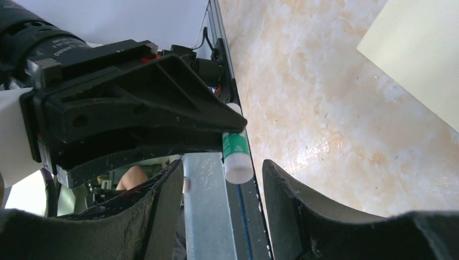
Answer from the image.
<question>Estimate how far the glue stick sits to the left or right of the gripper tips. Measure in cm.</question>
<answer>right by 0.9 centimetres</answer>
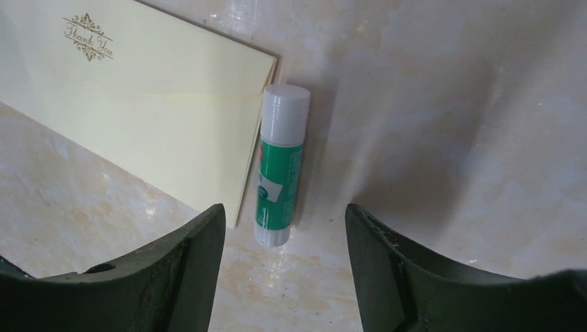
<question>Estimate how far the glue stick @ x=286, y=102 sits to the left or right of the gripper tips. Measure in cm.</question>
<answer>right by 0.1 centimetres</answer>
